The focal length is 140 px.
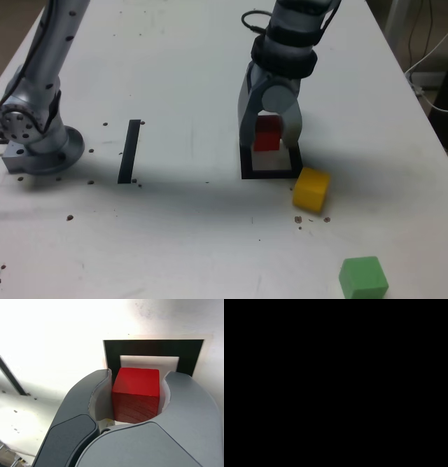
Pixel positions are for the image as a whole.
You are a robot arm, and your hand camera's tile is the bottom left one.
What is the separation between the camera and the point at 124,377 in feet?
0.454

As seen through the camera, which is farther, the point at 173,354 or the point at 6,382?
the point at 6,382

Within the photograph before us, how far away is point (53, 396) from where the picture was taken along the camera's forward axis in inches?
9.43

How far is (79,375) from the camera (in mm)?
191

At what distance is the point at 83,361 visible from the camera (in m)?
0.174

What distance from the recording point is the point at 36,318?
0.152 metres

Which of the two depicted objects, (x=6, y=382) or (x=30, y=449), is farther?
(x=30, y=449)

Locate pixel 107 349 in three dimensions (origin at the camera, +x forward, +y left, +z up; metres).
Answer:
(0.155, 0.003, 0.038)

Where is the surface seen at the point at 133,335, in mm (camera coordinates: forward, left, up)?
(137, -22, 48)

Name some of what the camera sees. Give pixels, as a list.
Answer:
- cube [136,394]

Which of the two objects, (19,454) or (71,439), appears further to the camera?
(19,454)

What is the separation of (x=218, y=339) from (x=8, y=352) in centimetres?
25.7

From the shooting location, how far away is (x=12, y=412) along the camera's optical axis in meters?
0.326

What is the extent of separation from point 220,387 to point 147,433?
14.0 cm

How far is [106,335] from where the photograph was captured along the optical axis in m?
0.144

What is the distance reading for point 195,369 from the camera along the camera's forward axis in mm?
143

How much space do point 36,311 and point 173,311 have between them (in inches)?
5.45

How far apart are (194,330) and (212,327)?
0.044 feet
